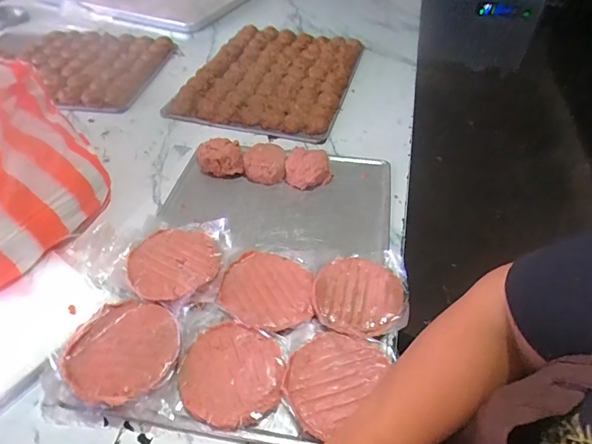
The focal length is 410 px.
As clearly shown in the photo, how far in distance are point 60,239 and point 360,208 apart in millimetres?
409

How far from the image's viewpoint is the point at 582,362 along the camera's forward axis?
0.773 feet

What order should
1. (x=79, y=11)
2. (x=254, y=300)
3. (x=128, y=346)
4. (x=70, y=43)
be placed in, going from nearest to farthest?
1. (x=128, y=346)
2. (x=254, y=300)
3. (x=70, y=43)
4. (x=79, y=11)

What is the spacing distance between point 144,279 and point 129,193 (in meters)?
0.202

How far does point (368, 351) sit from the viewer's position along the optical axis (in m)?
0.437

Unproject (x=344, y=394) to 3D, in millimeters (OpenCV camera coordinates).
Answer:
(48, 172, 408)

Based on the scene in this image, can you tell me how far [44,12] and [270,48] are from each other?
0.688 m

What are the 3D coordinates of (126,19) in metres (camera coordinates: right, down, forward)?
(-0.458, -0.547, 1.108)

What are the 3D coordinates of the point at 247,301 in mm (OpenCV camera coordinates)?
(-57, 93, 481)

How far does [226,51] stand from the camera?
3.114 feet

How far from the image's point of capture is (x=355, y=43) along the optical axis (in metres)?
0.934

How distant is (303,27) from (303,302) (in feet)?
2.700

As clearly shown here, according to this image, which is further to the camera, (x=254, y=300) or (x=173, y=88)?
(x=173, y=88)

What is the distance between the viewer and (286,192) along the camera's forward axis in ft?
2.066

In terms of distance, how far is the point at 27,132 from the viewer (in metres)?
0.536

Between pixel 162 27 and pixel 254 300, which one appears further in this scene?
pixel 162 27

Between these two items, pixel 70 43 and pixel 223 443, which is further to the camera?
pixel 70 43

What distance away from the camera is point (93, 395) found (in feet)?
1.289

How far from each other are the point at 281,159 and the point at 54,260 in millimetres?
338

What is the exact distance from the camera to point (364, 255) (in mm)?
530

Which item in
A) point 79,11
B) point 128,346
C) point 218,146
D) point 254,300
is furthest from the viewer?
point 79,11

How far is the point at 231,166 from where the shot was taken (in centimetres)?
64.1

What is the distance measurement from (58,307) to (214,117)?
1.469 feet
